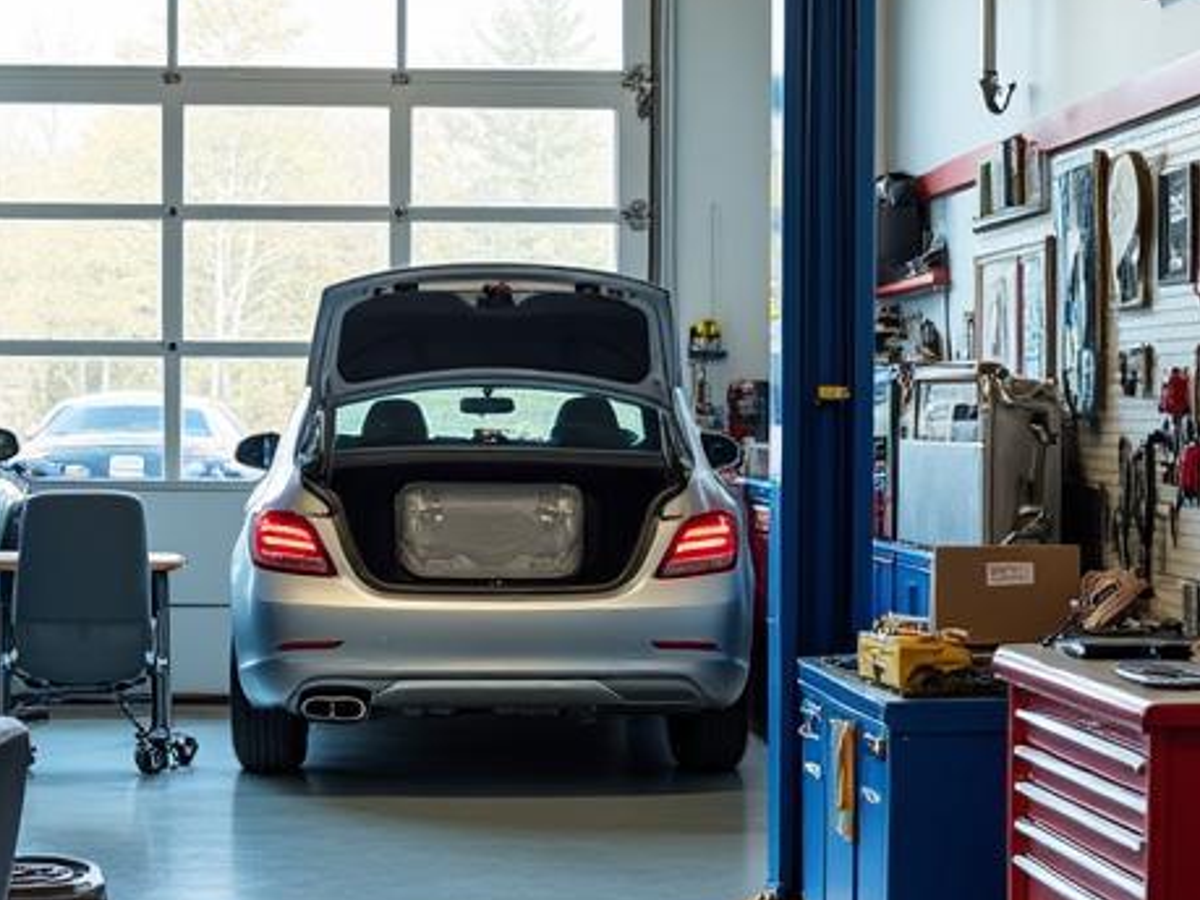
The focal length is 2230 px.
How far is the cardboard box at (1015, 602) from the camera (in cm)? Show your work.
Opposite edges: (930, 594), (1078, 594)
Physical size ≈ 31.2 cm
Apparent size = 1078 - 930 = 148 px
Distance = focal length * physical size / apparent size = 2230 * 31.2 / 148 = 470.1 cm
